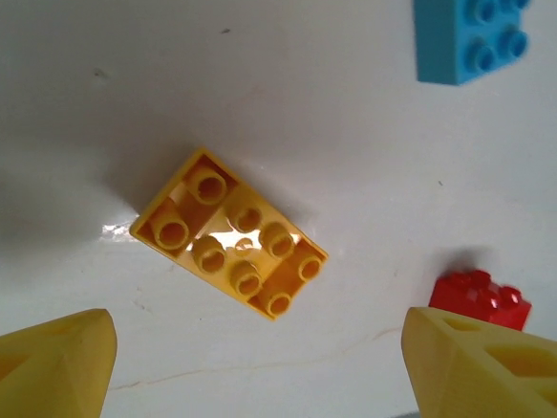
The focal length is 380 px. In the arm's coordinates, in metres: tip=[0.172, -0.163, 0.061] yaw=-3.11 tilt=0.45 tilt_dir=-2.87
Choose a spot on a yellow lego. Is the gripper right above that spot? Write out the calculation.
Yellow lego: at (207, 221)
Spot straight below the gripper: (221, 275)
Offset right in the image: about -0.002 m
Offset up in the image: about 0.018 m
Image right, in the arm's axes = (cos(yaw), sin(yaw)) = (cos(-3.11), sin(-3.11)) = (-1.000, -0.032)
Image up, in the arm's axes = (-sin(yaw), cos(yaw)) = (0.032, -1.000)
Move = offset right * image right + offset up * image up = -0.002 * (-1.000, -0.032) + 0.018 * (0.032, -1.000) = (0.003, -0.018) m
Target = tip + move = (0.172, -0.163) + (0.003, -0.018) = (0.175, -0.181) m
Length of the move = sqrt(0.003^2 + (-0.018)^2) = 0.018 m
Lined up (within 0.02 m)? 0.018 < 0.02, so yes
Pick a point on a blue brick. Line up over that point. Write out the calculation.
Blue brick: at (471, 1)
Spot straight below the gripper: (221, 275)
Offset right in the image: about 0.090 m
Offset up in the image: about 0.079 m
Image right, in the arm's axes = (cos(yaw), sin(yaw)) = (cos(-3.11), sin(-3.11)) = (-1.000, -0.032)
Image up, in the arm's axes = (-sin(yaw), cos(yaw)) = (0.032, -1.000)
Move = offset right * image right + offset up * image up = 0.090 * (-1.000, -0.032) + 0.079 * (0.032, -1.000) = (-0.087, -0.082) m
Target = tip + move = (0.172, -0.163) + (-0.087, -0.082) = (0.085, -0.245) m
Length of the move = sqrt((-0.087)^2 + (-0.082)^2) = 0.120 m
Lined up before the move (within 0.02 m)? 0.120 >= 0.02, so no
